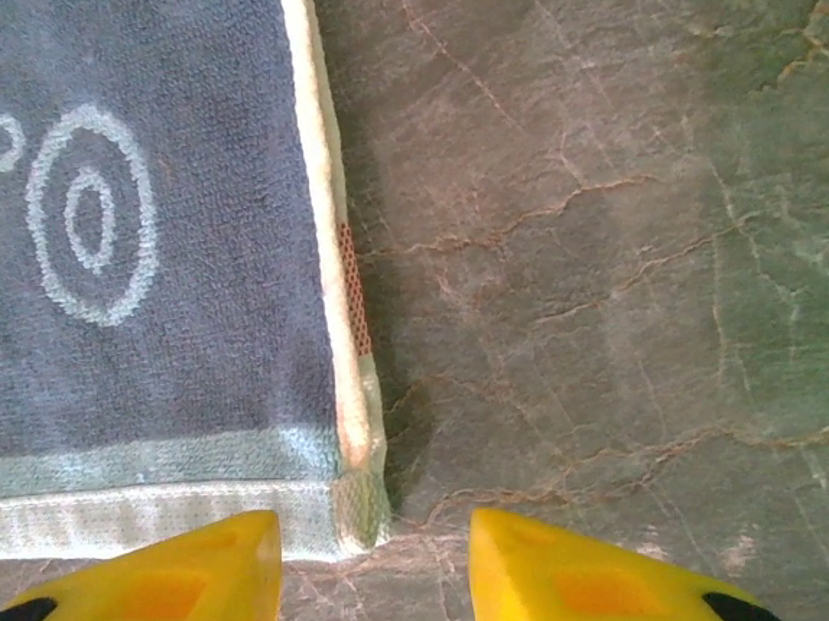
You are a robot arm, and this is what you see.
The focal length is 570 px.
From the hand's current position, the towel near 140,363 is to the left.
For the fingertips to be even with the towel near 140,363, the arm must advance 2.0 in.
